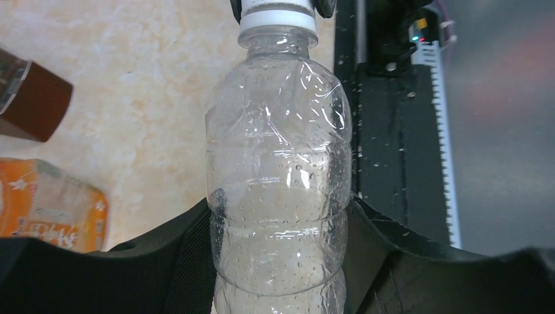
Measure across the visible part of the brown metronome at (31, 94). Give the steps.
Actual size ≈ 9.7 cm
Edges: (24, 138), (37, 64)
Size in pixels = √((37 - 24)² + (138 - 64)²) = 75 px
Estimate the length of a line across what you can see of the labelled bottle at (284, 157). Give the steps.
Actual size ≈ 5.4 cm
Edges: (206, 157), (350, 157)
Size in pixels = 350 - 206 = 144 px
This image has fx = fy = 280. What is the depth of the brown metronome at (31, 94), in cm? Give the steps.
Distance from the camera = focal length × actual size / size in pixels = 280 × 9.7 / 75 = 36.2 cm
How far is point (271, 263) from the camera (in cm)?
9.5
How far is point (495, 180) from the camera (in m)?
0.382
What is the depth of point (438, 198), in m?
0.369
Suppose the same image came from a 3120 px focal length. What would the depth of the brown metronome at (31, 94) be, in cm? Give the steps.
Distance from the camera = focal length × actual size / size in pixels = 3120 × 9.7 / 75 = 403.5 cm
